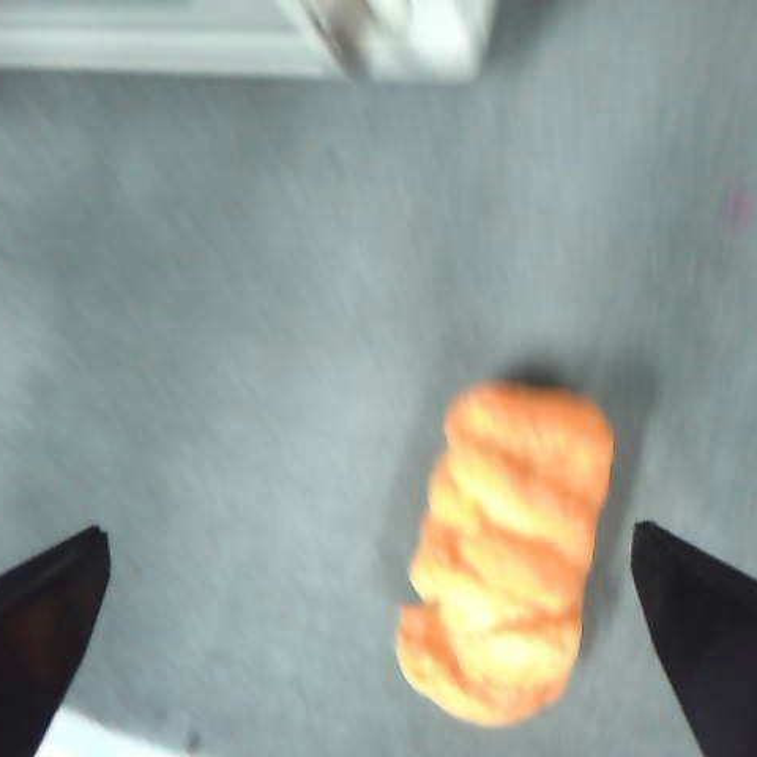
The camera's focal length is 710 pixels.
The bread measures 5.7 cm across.
The bread lies at roughly 22.7 cm from the camera.
The longest visible dimension of the bread is 11.2 cm.
